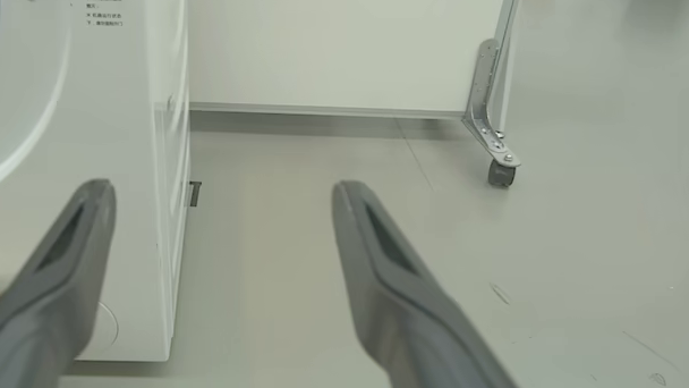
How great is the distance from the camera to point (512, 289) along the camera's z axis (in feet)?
2.880

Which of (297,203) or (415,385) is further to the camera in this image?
(297,203)

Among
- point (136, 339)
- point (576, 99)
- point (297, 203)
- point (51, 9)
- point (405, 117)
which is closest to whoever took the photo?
point (51, 9)

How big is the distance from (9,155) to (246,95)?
0.669 meters

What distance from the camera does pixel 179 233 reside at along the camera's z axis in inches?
29.38

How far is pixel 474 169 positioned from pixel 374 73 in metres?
0.268

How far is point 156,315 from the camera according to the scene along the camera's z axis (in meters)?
0.566

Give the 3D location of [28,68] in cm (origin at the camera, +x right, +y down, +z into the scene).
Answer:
(-25.5, -10.4, 41.1)

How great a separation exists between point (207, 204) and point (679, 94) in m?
1.312

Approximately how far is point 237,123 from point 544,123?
694 mm

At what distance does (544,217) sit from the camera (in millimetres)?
1057

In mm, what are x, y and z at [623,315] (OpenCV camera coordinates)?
(369, 166, 869)

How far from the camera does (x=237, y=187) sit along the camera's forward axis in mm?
976

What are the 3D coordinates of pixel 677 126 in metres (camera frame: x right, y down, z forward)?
(0.738, -0.155, 1.475)

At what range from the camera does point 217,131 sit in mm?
1145

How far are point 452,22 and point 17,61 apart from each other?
841mm

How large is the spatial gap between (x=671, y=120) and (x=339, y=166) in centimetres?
85.9

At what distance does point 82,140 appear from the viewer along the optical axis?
0.439 meters

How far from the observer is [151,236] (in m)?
0.507

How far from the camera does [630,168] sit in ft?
4.110

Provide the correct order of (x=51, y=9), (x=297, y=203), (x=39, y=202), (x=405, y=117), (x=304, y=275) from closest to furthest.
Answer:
(x=51, y=9)
(x=39, y=202)
(x=304, y=275)
(x=297, y=203)
(x=405, y=117)

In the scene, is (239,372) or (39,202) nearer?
(39,202)
